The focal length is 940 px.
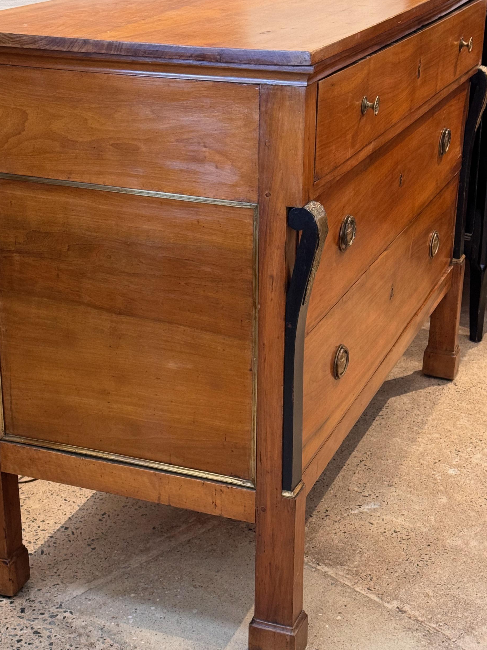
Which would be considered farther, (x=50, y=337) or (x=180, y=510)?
(x=180, y=510)

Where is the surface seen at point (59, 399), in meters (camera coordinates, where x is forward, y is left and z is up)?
(1.66, 0.33, -0.13)

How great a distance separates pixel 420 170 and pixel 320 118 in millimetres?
791

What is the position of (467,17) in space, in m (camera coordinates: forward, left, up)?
(2.19, -0.52, 0.71)

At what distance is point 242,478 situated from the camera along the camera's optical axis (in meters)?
1.58

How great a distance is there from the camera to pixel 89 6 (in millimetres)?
1758

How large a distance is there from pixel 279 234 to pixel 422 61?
692 millimetres

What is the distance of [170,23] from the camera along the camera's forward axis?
1539mm

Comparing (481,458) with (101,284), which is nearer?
(101,284)

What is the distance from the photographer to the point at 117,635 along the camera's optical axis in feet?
5.60

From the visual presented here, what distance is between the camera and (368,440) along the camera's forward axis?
2.41 meters

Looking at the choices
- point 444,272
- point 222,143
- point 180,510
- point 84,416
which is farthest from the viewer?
point 444,272

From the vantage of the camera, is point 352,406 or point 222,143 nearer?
point 222,143

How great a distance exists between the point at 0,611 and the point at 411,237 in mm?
1186

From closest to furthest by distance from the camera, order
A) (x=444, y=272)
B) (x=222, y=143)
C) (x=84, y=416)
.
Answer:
(x=222, y=143), (x=84, y=416), (x=444, y=272)

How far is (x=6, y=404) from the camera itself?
5.57 feet

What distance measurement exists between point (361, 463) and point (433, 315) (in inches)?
24.1

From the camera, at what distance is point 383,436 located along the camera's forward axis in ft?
7.97

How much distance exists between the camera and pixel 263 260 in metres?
1.43

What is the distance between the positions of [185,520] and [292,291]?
821 millimetres

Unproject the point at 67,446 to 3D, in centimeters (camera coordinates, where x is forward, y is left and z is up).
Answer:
(169, 32, -22)

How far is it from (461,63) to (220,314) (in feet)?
3.60

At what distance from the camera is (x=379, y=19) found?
5.20 feet
